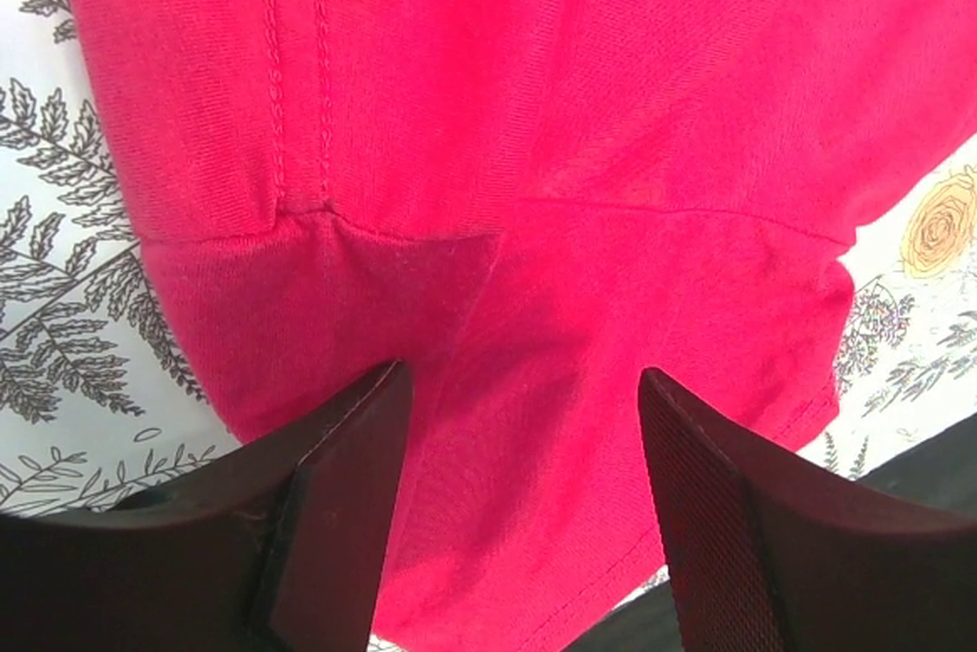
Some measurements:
**Where would the floral cloth seen at (x=964, y=271) land, bottom or top, once the image is given a quarter-turn clockwise?**
Bottom.

**Does a rightward nudge carry the floral cloth seen at (x=964, y=271) toward the centre or away from the centre of the image?**
Away from the centre.

